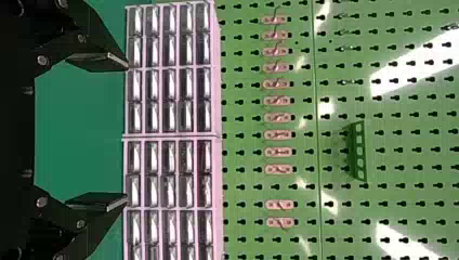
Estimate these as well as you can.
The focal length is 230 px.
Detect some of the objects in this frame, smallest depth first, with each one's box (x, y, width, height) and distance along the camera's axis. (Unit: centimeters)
- pink storage rack: [122, 1, 101, 259]; 54.1 cm
- green pegboard: [218, 0, 241, 260]; 62.6 cm

